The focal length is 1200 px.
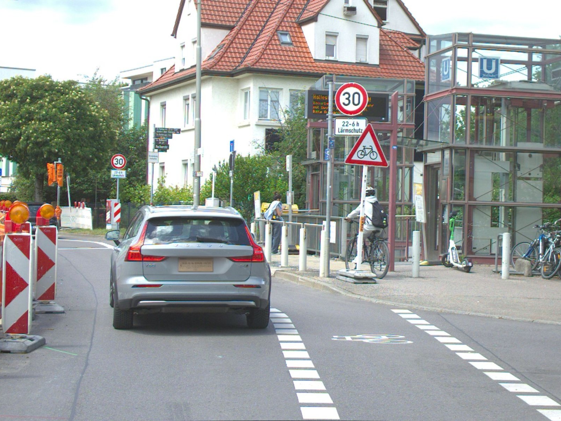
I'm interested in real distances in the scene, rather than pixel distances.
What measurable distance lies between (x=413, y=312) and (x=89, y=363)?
23.1ft

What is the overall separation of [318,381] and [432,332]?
14.9 ft

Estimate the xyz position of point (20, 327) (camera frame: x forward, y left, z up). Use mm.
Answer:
(12270, 2651, -1187)

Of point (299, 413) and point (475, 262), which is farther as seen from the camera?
point (475, 262)

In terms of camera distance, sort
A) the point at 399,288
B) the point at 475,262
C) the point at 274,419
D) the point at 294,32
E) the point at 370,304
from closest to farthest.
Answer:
the point at 274,419 < the point at 370,304 < the point at 399,288 < the point at 475,262 < the point at 294,32

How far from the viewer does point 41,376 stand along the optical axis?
10429mm

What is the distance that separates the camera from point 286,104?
181 ft

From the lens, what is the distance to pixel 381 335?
1408 centimetres

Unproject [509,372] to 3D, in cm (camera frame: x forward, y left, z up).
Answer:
(1135, -217, -152)

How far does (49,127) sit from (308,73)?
12.0 m

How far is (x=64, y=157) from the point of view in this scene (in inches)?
2179

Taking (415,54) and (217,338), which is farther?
(415,54)

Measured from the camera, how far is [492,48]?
25598mm

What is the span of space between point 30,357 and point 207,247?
2.42 metres

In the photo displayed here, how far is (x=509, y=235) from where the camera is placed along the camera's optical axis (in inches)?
1019

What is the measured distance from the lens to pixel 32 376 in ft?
33.9

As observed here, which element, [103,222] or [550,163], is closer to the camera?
[550,163]

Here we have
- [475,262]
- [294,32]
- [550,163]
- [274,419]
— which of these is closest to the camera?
[274,419]

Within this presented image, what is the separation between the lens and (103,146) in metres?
56.9

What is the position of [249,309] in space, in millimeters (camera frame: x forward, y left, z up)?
(13188, 342, -1079)

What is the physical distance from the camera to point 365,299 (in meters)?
19.0

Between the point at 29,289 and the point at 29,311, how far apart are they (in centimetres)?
22

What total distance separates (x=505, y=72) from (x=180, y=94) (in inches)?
1472
